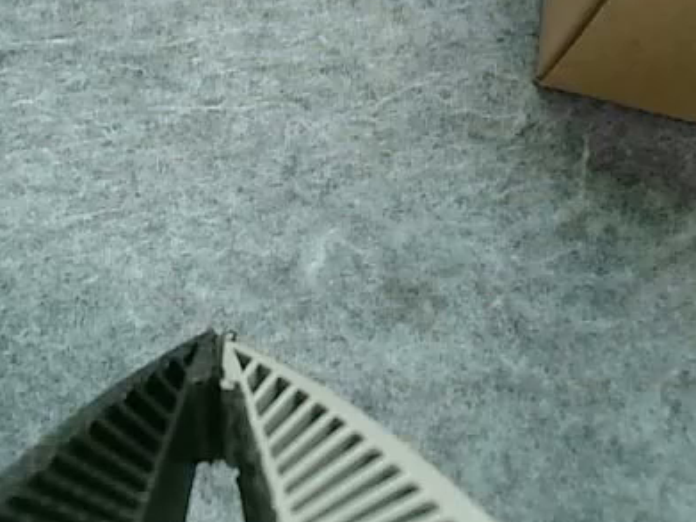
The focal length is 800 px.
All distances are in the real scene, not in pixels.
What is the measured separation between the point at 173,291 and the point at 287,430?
0.073 metres

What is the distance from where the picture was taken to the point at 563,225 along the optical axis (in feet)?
0.638

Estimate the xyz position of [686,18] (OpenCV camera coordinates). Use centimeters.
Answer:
(7.1, -5.2, 17.8)

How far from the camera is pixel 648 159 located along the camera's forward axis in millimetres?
205

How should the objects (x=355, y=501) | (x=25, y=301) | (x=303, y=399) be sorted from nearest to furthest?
(x=355, y=501), (x=303, y=399), (x=25, y=301)

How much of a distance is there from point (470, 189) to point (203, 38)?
75mm

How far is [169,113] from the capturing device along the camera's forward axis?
0.186 metres

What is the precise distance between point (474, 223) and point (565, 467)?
5.6cm

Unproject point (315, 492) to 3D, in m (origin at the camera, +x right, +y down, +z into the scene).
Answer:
(-0.004, 0.027, 0.095)

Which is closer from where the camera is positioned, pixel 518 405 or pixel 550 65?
pixel 518 405

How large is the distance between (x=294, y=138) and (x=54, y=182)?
2.22 inches

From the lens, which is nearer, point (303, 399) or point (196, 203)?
point (303, 399)

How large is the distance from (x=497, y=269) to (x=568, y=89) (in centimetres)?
5.4

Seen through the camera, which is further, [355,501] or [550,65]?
[550,65]

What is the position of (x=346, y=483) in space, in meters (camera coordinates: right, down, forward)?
(0.000, 0.026, 0.096)

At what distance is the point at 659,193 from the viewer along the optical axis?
7.96 inches

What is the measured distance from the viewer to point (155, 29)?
19.4 cm

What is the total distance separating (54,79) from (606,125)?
136 mm

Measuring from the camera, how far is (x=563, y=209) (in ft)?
0.643

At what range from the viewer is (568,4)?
0.635 ft

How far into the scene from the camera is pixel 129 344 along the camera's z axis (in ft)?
0.542

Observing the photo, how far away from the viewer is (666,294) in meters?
0.193

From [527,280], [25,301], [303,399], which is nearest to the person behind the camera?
[303,399]
